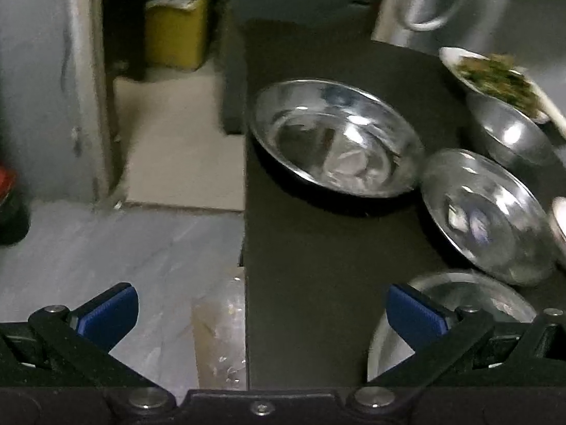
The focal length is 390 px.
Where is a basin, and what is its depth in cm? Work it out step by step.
Position in the image: (335, 137)
Endpoints: (251, 108), (422, 165)
Size in pixels = sqrt((422 - 251)^2 + (165 - 108)^2) = 180 px
Physical size: about 16.7 cm
Depth = focal length * physical size / size in pixels = 390 * 16.7 / 180 = 36.2 cm
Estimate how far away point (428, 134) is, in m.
0.42
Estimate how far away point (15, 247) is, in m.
1.04
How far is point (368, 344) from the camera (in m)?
0.24
